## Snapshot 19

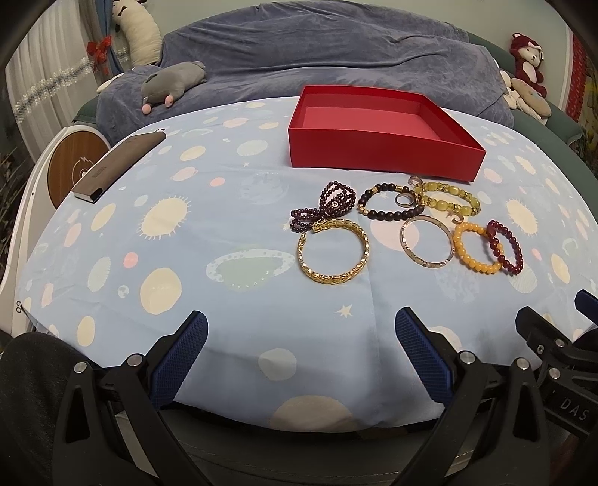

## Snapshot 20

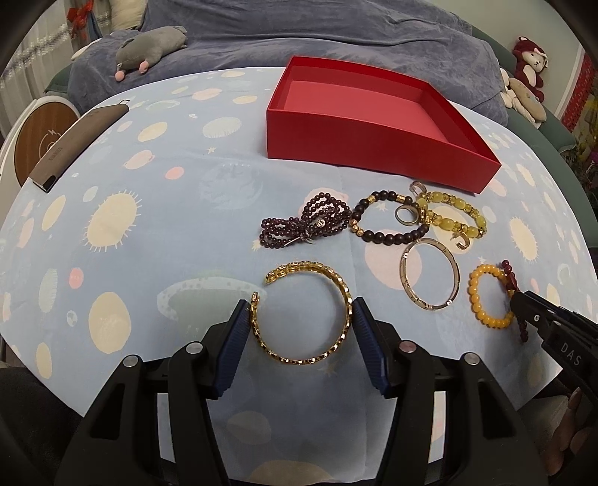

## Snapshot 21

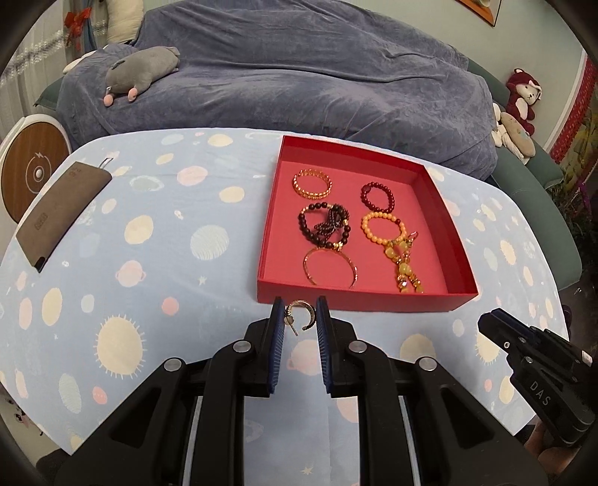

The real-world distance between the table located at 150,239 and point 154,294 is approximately 7.4 cm.
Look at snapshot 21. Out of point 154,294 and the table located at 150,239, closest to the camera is point 154,294.
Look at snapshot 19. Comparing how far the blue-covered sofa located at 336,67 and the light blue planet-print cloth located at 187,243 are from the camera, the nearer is the light blue planet-print cloth.
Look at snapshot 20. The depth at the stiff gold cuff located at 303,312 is 13.4 cm.
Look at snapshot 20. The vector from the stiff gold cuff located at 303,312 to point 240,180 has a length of 12.0 cm.
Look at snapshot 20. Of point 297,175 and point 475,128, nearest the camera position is point 297,175.
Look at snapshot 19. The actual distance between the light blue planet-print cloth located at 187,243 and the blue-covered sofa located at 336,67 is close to 119.7 cm.
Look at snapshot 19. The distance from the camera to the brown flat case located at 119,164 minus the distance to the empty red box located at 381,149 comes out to 9.2 cm.
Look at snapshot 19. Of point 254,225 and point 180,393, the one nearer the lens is point 180,393.
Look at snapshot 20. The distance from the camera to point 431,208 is 19.1 cm.
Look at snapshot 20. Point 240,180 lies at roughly 18.6 cm from the camera.
